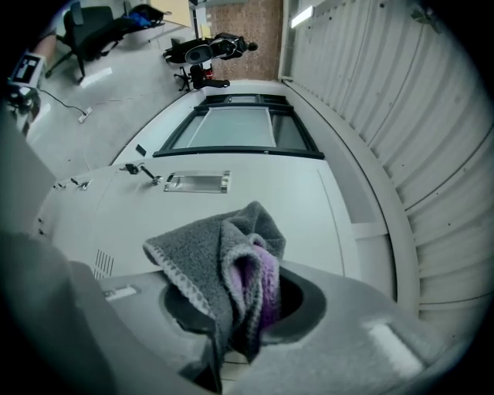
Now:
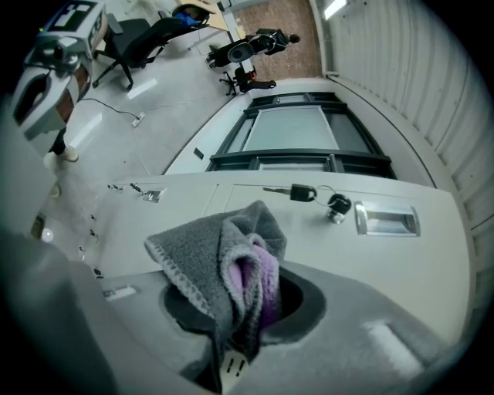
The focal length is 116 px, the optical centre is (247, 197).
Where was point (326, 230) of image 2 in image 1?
[147, 190]
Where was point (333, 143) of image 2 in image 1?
[272, 141]
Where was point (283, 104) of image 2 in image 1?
[234, 104]
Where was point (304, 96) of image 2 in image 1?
[255, 97]
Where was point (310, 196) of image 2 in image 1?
[134, 169]
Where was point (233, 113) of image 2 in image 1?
[182, 109]
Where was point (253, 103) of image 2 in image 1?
[206, 101]
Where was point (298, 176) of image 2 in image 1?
[152, 161]
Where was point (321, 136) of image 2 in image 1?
[263, 135]
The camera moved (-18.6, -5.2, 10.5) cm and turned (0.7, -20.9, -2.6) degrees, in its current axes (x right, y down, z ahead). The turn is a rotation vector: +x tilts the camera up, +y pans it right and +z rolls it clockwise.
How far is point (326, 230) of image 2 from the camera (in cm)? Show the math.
Match in image 1: (147, 190)
Lens distortion: too large to triangulate
Estimated depth ≈ 10.9 cm
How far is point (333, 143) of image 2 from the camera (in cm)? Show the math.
Match in image 1: (272, 141)
Lens distortion: too large to triangulate
Estimated depth ≈ 121.0 cm
